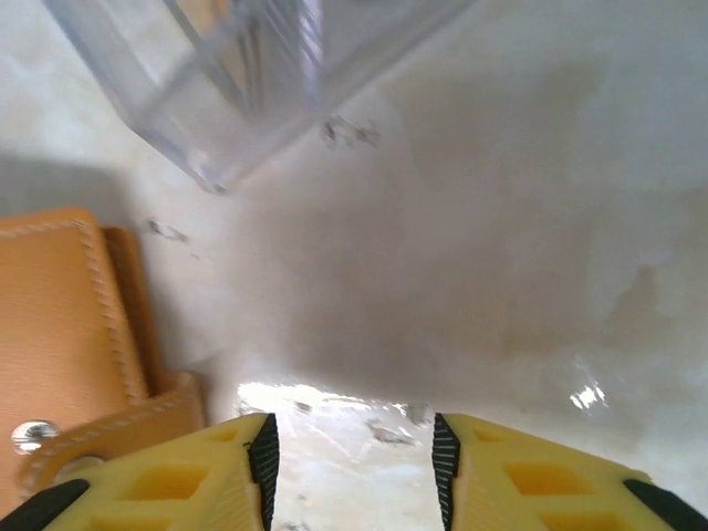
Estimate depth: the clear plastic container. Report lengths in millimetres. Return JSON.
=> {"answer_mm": 101}
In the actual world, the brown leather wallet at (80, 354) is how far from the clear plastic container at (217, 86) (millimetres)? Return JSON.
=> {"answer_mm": 72}
